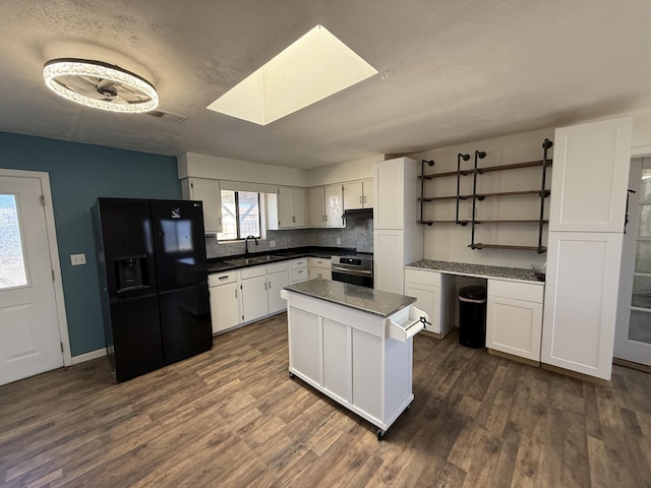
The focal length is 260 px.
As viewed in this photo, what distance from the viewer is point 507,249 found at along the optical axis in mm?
3082

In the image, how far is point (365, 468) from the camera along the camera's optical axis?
1.59 m

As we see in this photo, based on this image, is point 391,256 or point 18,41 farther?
point 391,256

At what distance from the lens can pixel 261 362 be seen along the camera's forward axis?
2814mm

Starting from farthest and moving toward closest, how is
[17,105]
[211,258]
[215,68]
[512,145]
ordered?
[211,258], [512,145], [17,105], [215,68]

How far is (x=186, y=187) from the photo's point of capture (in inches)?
138

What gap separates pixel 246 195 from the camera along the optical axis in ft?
14.4

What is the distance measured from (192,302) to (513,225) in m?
3.81

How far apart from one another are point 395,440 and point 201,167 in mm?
3606

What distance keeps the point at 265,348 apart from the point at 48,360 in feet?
7.33

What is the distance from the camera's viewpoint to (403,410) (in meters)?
2.01

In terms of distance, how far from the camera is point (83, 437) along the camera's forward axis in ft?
6.19

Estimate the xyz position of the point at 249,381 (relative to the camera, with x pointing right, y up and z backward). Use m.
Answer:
(-0.72, -1.31, -2.49)

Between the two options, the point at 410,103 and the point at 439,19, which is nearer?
the point at 439,19

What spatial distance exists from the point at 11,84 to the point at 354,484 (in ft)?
10.4

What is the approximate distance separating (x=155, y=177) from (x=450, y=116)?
3506 mm

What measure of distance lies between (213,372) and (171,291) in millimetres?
968

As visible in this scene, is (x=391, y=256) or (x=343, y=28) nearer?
(x=343, y=28)

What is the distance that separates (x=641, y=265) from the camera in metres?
2.54

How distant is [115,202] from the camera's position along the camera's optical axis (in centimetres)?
246

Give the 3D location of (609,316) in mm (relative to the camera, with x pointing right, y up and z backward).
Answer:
(2432, -622, -2234)

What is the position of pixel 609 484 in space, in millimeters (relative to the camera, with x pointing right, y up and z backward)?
(1591, -1346, -1462)

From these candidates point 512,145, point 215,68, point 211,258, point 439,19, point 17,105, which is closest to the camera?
point 439,19
